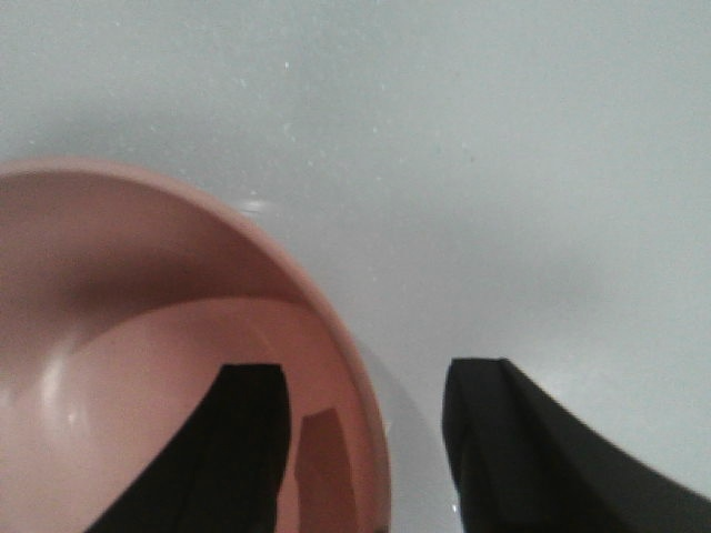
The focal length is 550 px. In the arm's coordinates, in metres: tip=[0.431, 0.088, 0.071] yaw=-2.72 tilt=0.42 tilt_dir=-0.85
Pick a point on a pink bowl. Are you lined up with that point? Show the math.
Pink bowl: pixel (139, 285)
Spot straight below the gripper: (366, 403)
Gap right in the picture ≈ -0.067 m
Gap up in the picture ≈ 0.026 m
Picture right, in the arm's axes = (cos(yaw), sin(yaw)) = (cos(-2.72), sin(-2.72)) = (-0.912, -0.409)
Picture up, in the arm's axes = (-sin(yaw), cos(yaw)) = (0.409, -0.912)
Move = gap right × picture right + gap up × picture up = -0.067 × (-0.912, -0.409) + 0.026 × (0.409, -0.912) = (0.072, 0.004) m
Goal = tip + move = (0.431, 0.088) + (0.072, 0.004) = (0.503, 0.092) m
Distance to move = √(0.072² + 0.004²) = 0.072 m
Lined up (within 0.02 m)? 0.072 ≥ 0.02, so no
